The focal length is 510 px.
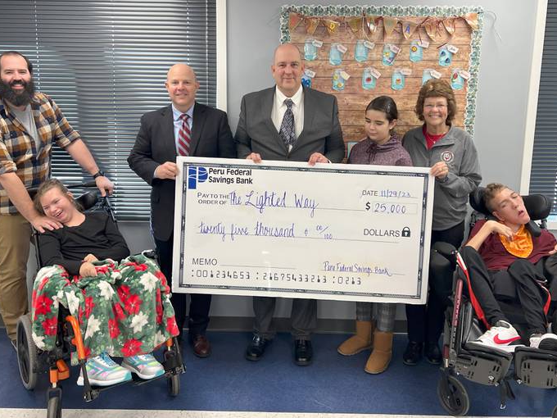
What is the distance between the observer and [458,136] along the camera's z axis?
2.89 m

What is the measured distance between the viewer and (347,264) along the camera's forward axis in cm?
284

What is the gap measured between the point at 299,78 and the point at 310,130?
0.31 meters

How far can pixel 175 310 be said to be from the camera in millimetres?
3160

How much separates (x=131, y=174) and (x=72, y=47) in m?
0.88

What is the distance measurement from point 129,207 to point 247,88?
44.5 inches

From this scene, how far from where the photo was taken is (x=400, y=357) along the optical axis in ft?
10.4

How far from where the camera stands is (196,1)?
321 centimetres

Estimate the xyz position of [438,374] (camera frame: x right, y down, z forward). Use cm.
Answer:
(93, 96, 296)

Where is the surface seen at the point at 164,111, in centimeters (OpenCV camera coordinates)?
(-68, -58, 302)

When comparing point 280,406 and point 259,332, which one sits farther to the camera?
point 259,332

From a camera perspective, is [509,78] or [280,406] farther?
[509,78]

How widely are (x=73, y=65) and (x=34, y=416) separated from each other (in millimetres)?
2083

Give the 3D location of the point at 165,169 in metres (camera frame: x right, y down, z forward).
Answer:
(-0.62, -0.22, 2.80)

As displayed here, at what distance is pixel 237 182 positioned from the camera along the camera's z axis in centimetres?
281

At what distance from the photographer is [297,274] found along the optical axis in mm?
2863

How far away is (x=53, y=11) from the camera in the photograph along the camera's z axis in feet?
10.5

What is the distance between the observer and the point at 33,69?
10.7 ft

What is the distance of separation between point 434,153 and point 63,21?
2430 millimetres

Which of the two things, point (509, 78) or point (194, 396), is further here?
point (509, 78)

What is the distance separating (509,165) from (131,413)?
270 cm
